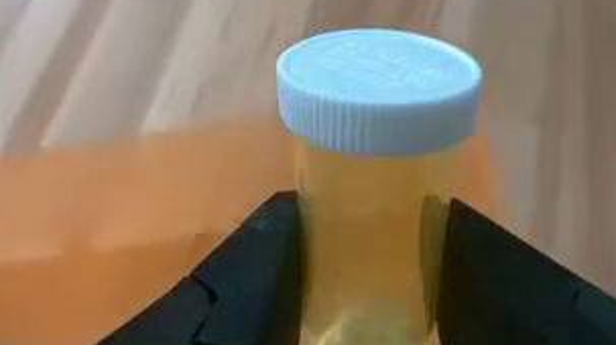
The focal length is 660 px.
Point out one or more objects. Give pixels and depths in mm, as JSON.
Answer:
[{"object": "amber-yellow pill bottle", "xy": [362, 252], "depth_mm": 93}, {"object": "white cap", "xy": [379, 86], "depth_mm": 84}]

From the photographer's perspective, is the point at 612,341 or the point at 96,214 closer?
the point at 612,341

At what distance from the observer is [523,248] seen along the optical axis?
0.278 feet

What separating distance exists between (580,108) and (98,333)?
0.22 meters

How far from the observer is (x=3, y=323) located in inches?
10.49

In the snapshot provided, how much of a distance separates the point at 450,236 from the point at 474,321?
0.048 ft

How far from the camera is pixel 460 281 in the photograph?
0.09 meters

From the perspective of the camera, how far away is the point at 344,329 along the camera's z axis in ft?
0.33

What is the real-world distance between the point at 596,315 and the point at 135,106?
0.27 m

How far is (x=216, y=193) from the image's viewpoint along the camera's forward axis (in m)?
0.28

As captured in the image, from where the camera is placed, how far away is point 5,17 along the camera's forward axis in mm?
342

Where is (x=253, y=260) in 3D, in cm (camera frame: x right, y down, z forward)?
(-0.7, 1.1, 8.3)

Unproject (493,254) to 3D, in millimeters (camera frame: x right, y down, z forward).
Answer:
(23, 10, 83)

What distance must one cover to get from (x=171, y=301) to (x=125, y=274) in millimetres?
209

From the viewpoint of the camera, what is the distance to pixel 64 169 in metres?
0.27

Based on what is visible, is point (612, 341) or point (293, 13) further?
point (293, 13)

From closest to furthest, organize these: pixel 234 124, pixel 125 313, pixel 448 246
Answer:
pixel 448 246
pixel 125 313
pixel 234 124

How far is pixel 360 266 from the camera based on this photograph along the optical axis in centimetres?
9.4
